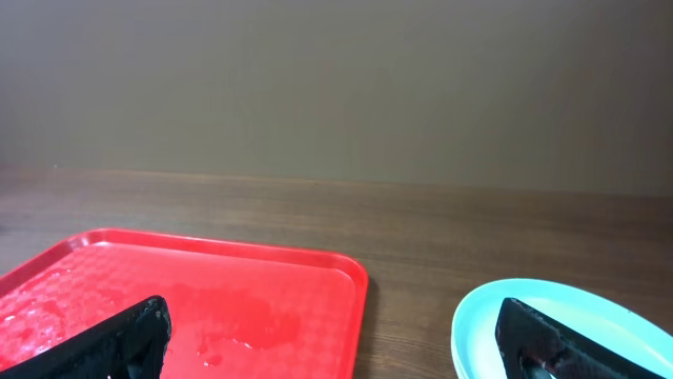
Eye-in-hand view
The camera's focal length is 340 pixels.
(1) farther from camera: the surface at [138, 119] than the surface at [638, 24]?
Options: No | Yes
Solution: Yes
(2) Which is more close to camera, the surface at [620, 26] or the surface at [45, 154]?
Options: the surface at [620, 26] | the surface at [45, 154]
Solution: the surface at [620, 26]
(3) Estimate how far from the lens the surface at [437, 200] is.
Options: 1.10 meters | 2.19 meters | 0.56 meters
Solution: 0.56 meters
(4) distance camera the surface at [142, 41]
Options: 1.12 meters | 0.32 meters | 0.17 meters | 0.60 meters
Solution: 0.60 meters
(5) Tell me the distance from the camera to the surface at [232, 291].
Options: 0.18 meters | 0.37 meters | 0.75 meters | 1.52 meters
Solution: 0.37 meters
